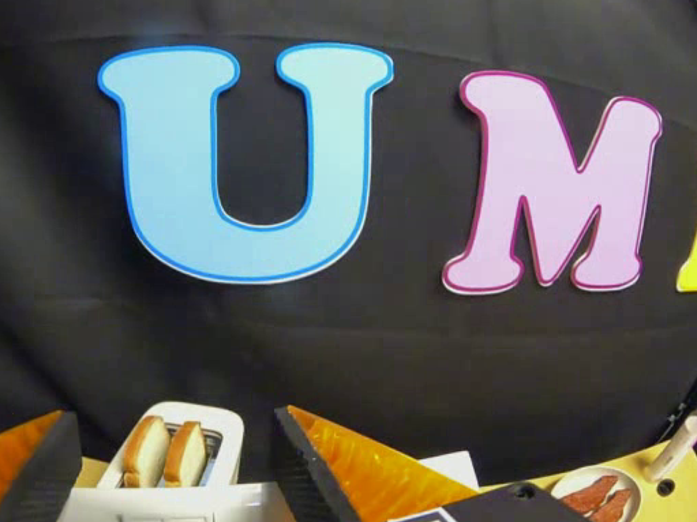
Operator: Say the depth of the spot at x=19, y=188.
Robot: about 39.3 cm
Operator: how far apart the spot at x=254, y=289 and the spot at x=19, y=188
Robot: about 31.4 cm
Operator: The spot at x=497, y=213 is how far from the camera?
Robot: about 51.1 cm
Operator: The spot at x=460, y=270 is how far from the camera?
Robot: about 52.4 cm
